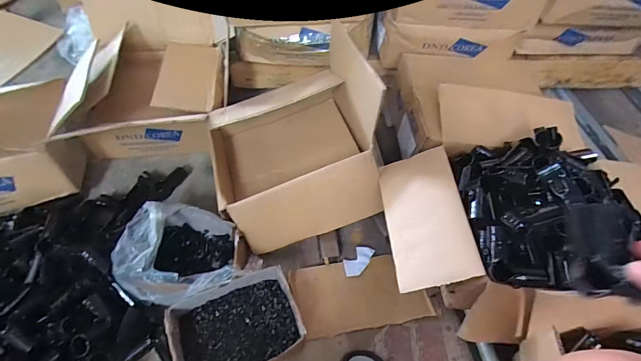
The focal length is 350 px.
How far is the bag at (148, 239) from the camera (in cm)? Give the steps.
Edges: (111, 270), (234, 270)
Actual size ≈ 24.0 cm
Apparent size = 234 - 111 = 123 px
Distance from the camera = focal length × actual size / apparent size = 350 × 24.0 / 123 = 68.3 cm
